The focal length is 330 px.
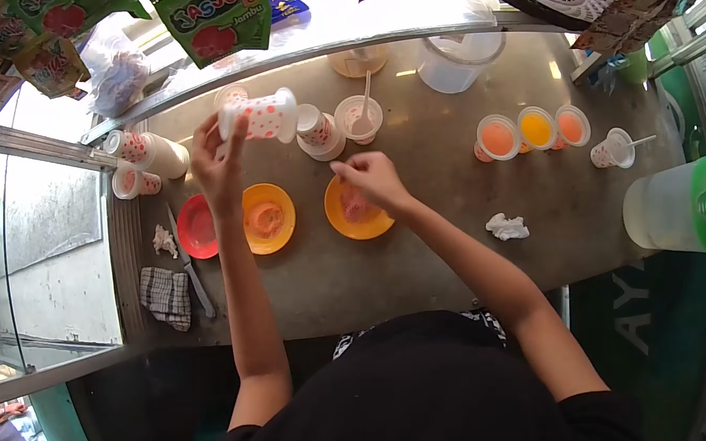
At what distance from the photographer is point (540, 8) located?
0.928 feet

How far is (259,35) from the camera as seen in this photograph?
197 mm

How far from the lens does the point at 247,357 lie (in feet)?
1.165

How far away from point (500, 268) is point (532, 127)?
0.821ft

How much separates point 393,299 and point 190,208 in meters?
0.418

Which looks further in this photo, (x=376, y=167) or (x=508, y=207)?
(x=508, y=207)

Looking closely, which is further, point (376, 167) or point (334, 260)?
point (334, 260)

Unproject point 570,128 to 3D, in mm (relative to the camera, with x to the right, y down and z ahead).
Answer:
(374, -161, 449)

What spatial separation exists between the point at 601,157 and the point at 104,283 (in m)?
0.988

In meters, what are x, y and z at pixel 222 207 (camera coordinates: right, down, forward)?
(-0.147, -0.016, 0.346)

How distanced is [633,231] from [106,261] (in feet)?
3.391

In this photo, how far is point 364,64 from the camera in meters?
0.535

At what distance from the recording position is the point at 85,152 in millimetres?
421

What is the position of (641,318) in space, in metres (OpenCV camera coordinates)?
(0.987, 0.319, 0.729)

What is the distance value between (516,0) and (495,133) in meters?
0.214

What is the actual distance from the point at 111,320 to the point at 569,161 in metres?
0.943

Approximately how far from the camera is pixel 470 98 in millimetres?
534

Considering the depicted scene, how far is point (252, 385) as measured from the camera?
0.331m

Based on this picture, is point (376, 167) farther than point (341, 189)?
No

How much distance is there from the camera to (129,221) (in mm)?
568

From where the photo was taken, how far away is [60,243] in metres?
0.529
